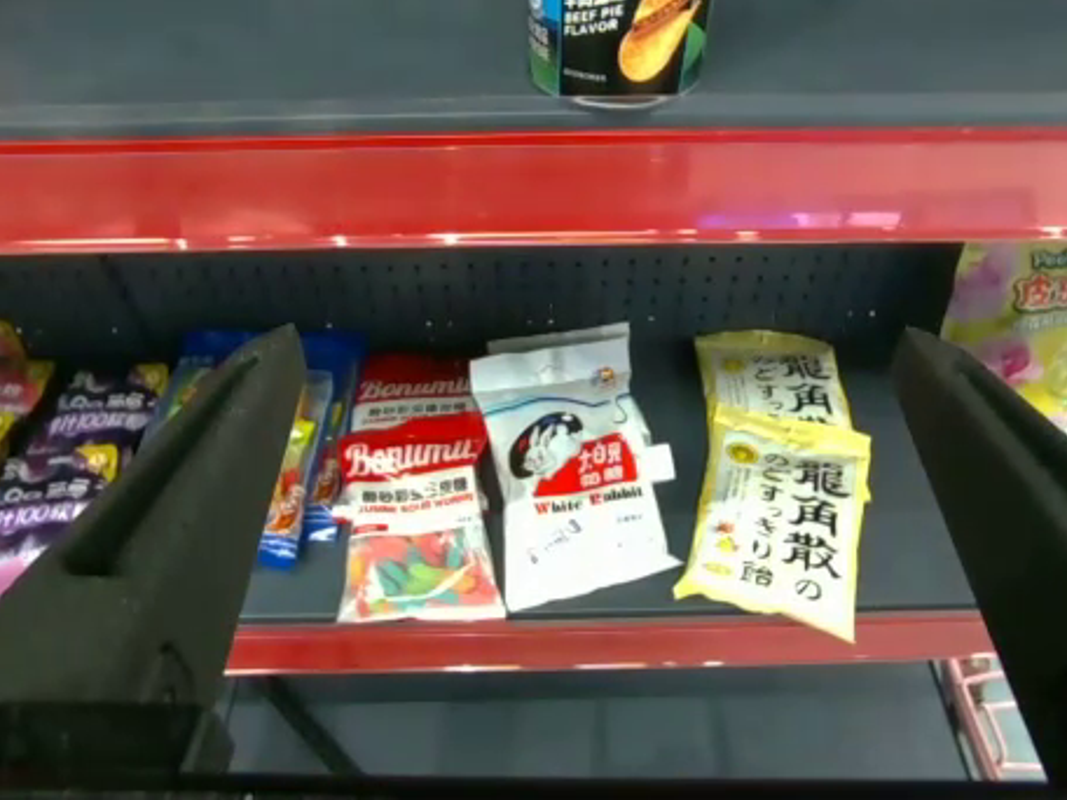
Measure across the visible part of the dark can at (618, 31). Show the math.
Actual size ≈ 6.0 cm
Edges: (529, 31), (705, 31)
Apparent size = 705 - 529 = 176 px
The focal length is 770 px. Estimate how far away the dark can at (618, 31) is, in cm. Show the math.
Depth = focal length × actual size / apparent size = 770 × 6.0 / 176 = 26.2 cm
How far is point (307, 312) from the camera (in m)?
0.735
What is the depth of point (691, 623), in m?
0.576
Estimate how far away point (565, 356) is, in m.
0.680
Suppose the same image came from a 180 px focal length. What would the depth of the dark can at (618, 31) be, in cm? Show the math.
Depth = focal length × actual size / apparent size = 180 × 6.0 / 176 = 6.1 cm
